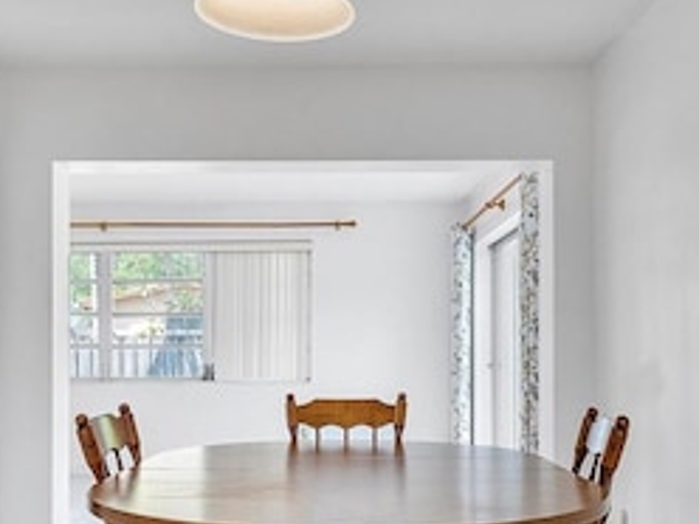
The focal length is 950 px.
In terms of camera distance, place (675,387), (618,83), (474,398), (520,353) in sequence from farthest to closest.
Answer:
(474,398)
(520,353)
(618,83)
(675,387)

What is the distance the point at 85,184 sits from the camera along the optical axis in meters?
7.28

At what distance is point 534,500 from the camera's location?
1.99 metres

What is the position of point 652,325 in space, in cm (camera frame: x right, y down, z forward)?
(118, 26, 374)

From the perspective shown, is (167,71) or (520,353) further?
(520,353)

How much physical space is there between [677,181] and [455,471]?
160 centimetres

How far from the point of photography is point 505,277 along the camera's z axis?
6.80 meters

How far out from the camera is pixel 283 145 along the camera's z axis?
455 cm

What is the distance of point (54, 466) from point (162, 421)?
11.2ft

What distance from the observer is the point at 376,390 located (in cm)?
795

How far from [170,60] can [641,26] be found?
2.05 metres

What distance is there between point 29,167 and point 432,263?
4.17 meters

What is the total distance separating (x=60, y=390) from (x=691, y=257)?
2935 millimetres

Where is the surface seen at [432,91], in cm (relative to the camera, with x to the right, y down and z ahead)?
(39, -79, 458)

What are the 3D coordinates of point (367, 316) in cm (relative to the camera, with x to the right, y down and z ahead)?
(15, 48, 797)

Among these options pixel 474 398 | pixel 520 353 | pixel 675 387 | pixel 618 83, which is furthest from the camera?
pixel 474 398

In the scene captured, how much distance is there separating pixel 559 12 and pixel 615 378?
5.09 feet

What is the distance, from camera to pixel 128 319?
26.2 ft

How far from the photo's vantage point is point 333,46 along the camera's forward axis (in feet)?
14.1

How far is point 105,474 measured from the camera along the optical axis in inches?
86.9

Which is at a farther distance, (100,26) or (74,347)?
(74,347)

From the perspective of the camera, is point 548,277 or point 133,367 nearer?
point 548,277

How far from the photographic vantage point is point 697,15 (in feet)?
11.1
